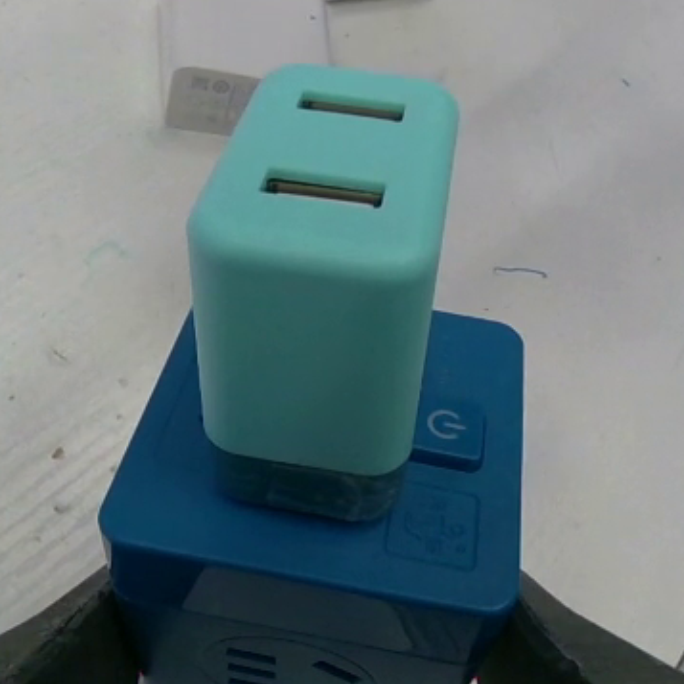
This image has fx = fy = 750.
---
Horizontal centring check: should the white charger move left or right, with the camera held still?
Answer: right
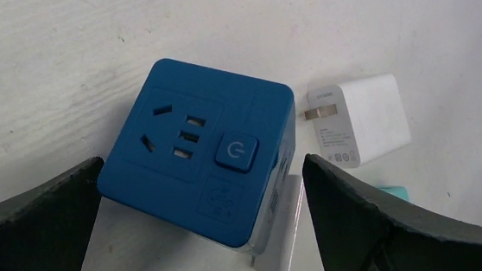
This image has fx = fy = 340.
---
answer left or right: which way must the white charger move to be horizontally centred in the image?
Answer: left
